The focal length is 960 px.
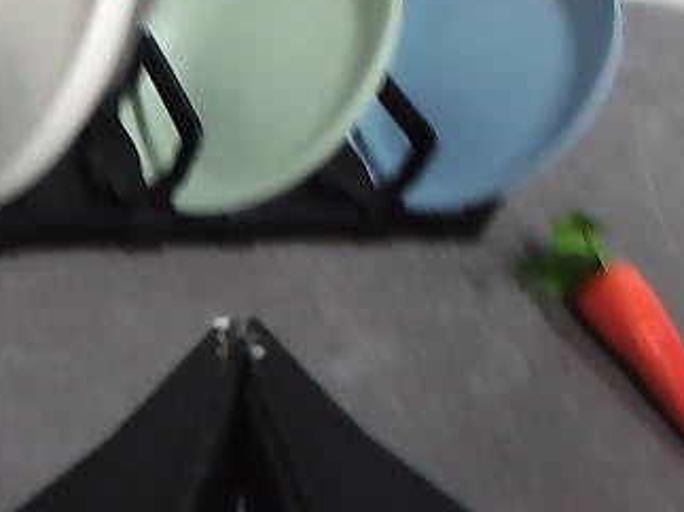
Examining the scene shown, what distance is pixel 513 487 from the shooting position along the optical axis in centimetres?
48.6

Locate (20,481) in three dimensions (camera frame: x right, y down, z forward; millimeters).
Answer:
(-129, 91, 387)

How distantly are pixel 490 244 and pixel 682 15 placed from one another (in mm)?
674

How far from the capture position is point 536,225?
0.68 meters

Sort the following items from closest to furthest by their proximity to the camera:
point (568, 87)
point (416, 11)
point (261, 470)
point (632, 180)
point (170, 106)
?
point (261, 470) → point (170, 106) → point (568, 87) → point (416, 11) → point (632, 180)

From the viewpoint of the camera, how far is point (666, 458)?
0.55 m

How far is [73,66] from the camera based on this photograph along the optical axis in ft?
1.24

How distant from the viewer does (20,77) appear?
0.46 m

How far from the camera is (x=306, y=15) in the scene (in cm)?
53.4

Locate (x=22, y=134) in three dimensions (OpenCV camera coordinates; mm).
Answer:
(-148, -56, 430)

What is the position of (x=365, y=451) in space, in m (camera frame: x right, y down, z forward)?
(0.002, 0.019, 0.096)

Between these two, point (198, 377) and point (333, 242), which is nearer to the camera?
point (198, 377)

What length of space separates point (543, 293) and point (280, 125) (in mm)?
212

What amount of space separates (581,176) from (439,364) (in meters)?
0.29

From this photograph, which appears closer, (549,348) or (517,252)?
(549,348)

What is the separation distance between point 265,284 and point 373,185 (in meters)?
0.11

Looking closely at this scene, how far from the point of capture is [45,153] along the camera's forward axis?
15.66 inches

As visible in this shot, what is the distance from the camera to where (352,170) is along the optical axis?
24.09 inches

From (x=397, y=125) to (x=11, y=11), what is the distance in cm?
24.5

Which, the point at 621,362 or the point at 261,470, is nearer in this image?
the point at 261,470

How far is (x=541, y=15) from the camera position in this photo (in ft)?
1.97

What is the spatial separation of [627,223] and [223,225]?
33.5 centimetres

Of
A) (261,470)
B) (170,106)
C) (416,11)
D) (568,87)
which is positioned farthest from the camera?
(416,11)
